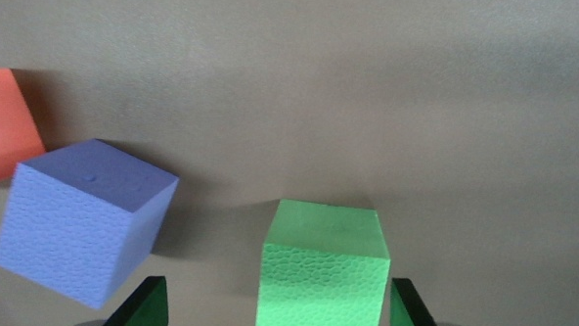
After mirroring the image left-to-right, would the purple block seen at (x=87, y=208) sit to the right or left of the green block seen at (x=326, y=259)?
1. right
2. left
1. right
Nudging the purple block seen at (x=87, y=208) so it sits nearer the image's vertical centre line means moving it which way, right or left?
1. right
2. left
1. right
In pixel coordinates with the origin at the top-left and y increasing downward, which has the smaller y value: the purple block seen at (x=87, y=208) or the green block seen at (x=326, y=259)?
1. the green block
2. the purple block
2. the purple block
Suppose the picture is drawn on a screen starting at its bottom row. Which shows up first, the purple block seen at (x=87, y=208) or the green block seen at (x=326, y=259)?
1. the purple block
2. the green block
2. the green block
